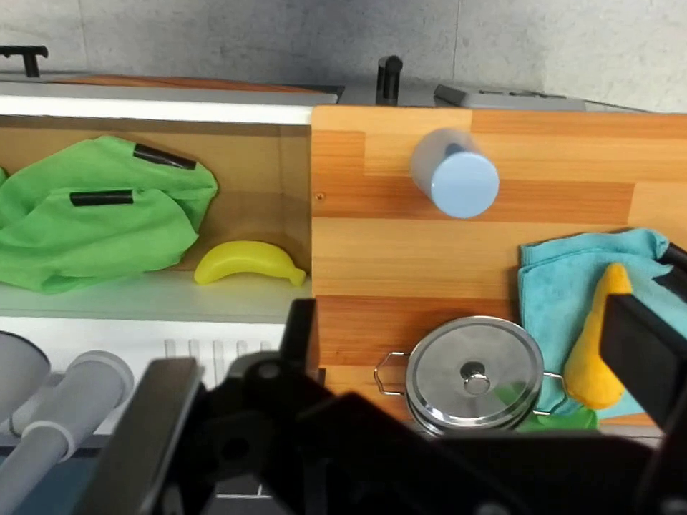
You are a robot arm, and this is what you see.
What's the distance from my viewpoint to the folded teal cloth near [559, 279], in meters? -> 0.369 meters
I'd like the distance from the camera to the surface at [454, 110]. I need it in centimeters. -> 34.7 centimeters
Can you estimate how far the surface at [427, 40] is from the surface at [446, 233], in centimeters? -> 61.6 centimeters
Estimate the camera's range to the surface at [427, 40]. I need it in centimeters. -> 87.5 centimeters
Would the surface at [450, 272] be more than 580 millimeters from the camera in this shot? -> no
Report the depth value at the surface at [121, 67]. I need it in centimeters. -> 91.8 centimeters
